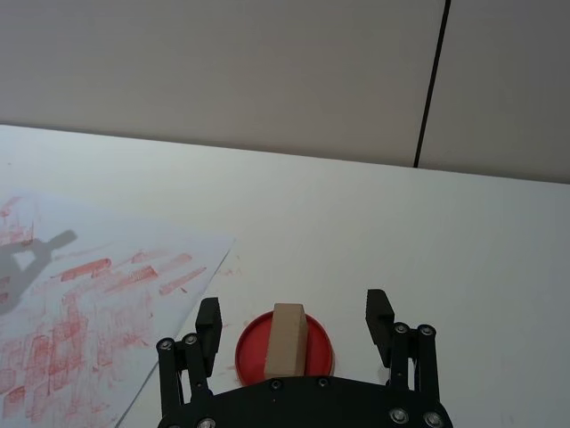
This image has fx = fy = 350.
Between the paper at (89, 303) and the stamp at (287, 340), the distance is 17.9 cm.
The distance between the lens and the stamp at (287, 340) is 19.9 cm.
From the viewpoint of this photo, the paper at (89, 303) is 28.2 cm away.
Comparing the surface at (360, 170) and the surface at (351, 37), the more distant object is the surface at (360, 170).
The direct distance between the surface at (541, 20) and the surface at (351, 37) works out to 14.6 cm.
